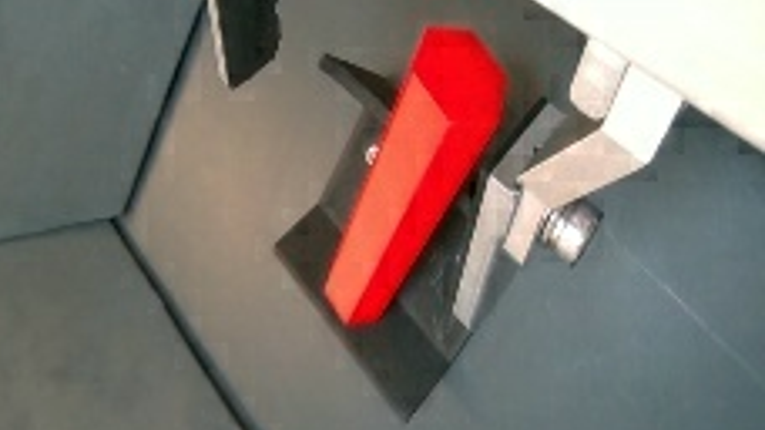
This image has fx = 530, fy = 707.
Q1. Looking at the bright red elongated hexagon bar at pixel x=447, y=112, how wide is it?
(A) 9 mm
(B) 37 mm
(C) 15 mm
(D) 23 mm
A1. B

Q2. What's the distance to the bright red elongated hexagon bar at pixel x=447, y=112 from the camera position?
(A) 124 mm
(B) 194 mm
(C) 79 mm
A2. B

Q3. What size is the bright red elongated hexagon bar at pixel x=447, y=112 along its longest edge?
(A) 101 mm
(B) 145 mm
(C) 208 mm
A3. B

